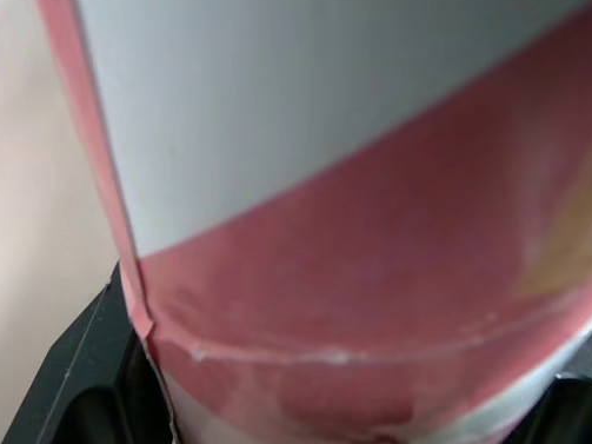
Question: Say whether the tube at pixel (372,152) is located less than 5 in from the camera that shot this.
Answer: yes

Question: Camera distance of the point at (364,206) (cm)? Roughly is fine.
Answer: 5 cm.

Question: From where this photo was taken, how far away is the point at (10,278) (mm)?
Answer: It's 127 mm away.

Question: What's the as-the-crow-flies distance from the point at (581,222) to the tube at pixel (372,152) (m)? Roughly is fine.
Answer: Close to 0.03 m.

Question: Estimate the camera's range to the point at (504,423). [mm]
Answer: The depth is 65 mm.

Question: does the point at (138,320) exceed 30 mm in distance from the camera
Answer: yes

